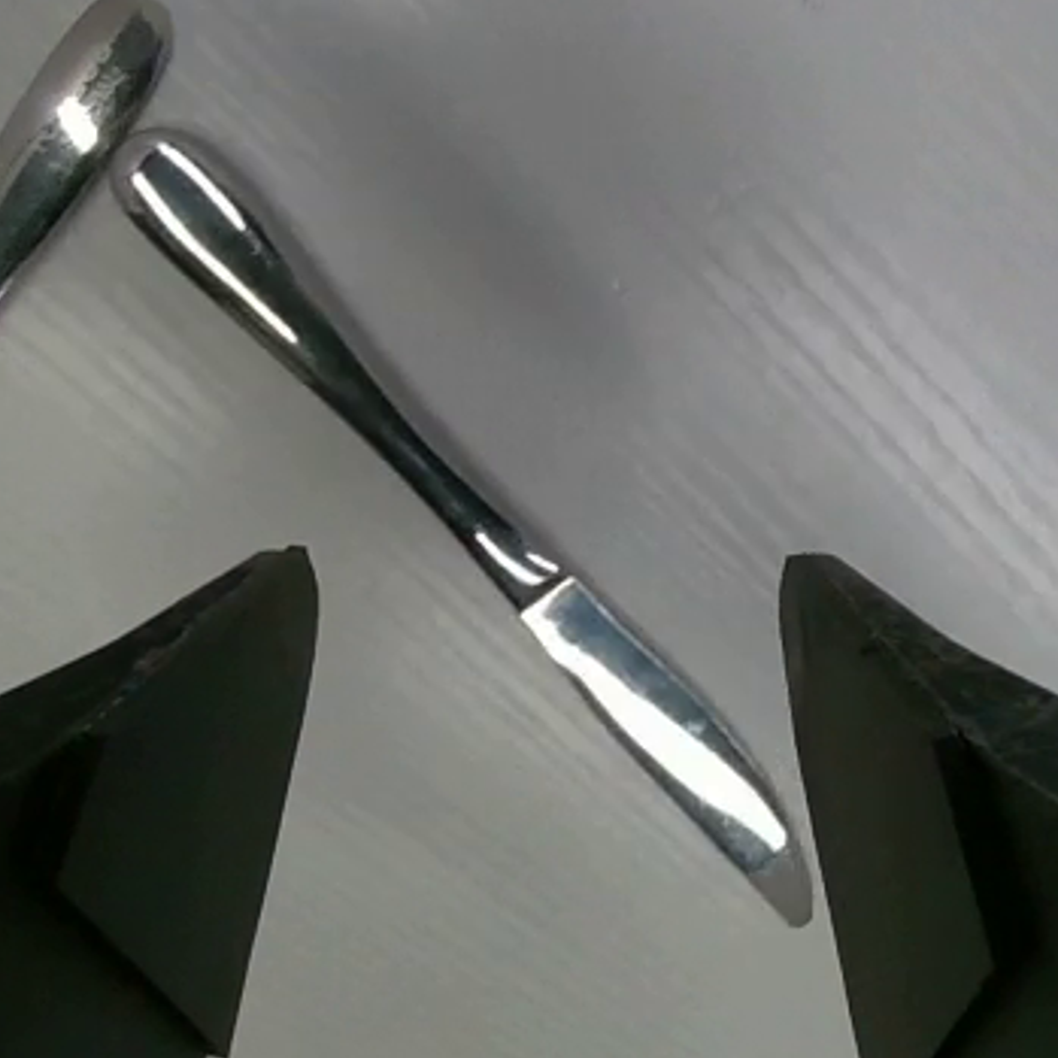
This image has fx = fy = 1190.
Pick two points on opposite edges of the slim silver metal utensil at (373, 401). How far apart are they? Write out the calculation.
Actual size ≈ 17.5 cm
Endpoints: (129, 140), (805, 864)
Apparent size = √((805 - 129)² + (864 - 140)²) = 991 px
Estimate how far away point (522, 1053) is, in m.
0.237
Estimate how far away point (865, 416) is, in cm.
19.9
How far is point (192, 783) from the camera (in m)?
0.113
